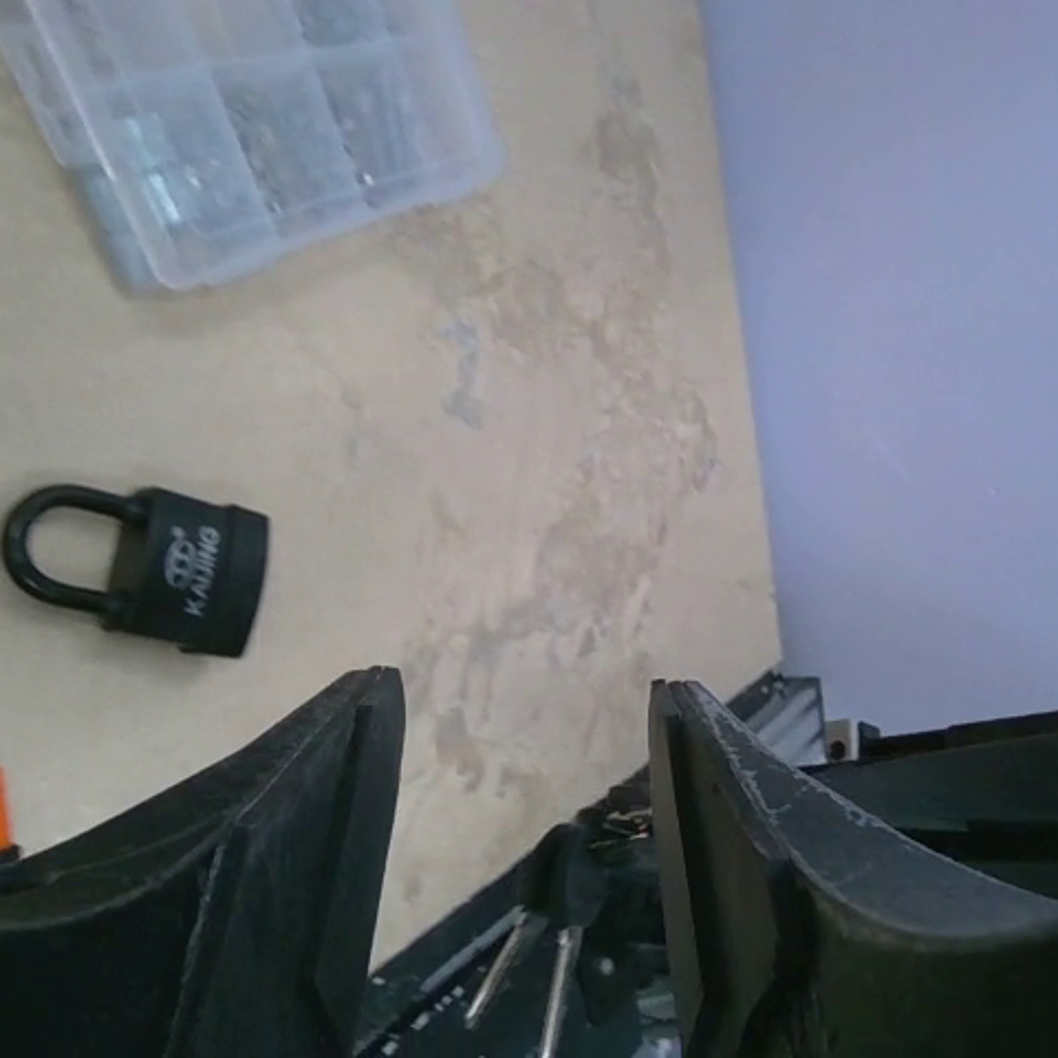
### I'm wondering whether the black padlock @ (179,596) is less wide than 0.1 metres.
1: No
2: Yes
2

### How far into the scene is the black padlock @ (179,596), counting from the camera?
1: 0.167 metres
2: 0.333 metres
2

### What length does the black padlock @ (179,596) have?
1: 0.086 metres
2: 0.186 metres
1

